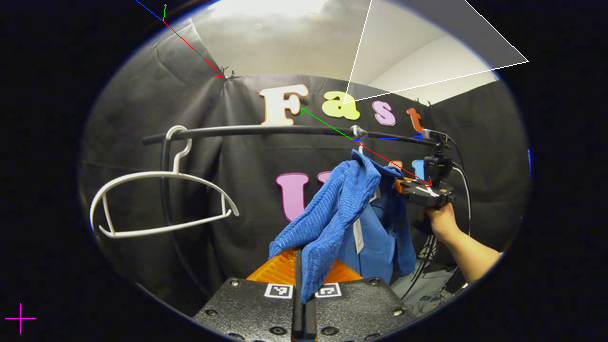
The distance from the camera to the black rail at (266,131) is 22.3 cm.
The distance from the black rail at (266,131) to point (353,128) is 18.0 cm.
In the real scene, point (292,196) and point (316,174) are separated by 15.5 cm, point to point.
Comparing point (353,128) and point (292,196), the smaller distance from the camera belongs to point (353,128).
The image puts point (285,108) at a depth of 68.3 cm.
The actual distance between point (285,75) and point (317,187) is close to 76.4 cm.
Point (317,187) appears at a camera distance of 67.8 cm.
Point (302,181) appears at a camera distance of 66.7 cm.
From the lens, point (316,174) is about 68.2 cm away.
